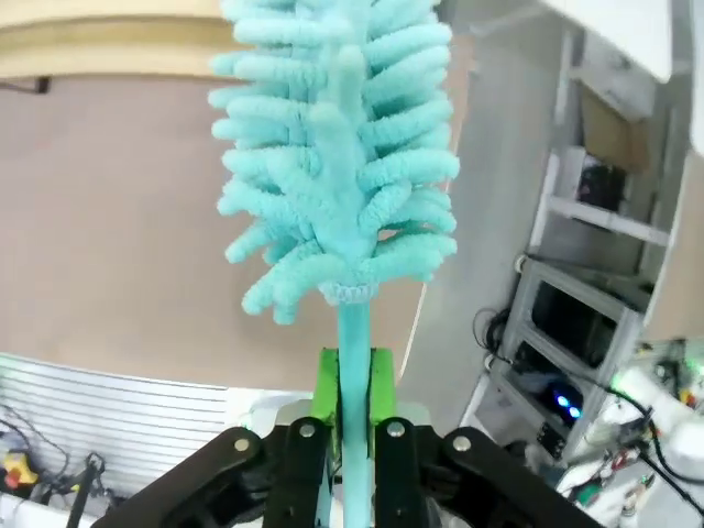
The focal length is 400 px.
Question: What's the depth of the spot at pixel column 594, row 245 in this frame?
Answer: 177.2 centimetres or so.

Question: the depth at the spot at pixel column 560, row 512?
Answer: The camera is 7.1 centimetres from the spot at pixel column 560, row 512.

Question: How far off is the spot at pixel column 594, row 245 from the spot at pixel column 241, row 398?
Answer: 182.5 centimetres

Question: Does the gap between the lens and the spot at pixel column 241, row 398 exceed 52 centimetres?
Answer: Yes

